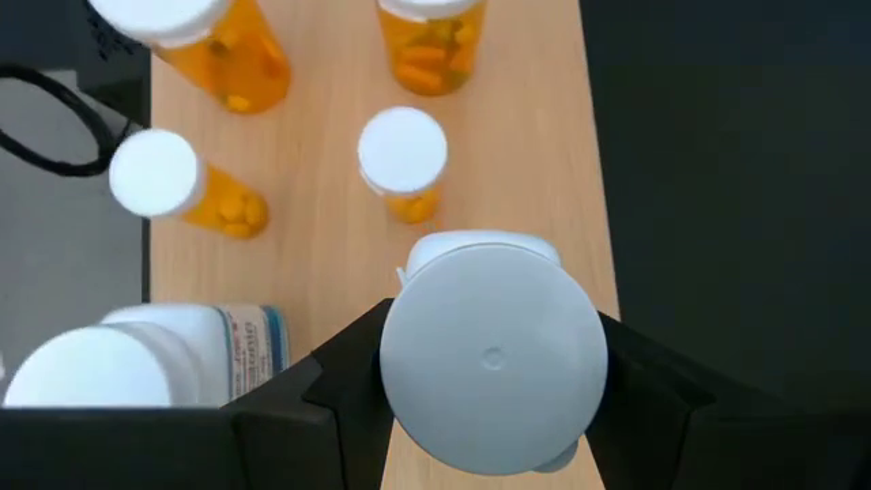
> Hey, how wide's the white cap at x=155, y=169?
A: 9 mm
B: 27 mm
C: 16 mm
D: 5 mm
B: 27 mm
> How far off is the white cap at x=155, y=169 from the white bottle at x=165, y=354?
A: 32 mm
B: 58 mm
B: 58 mm
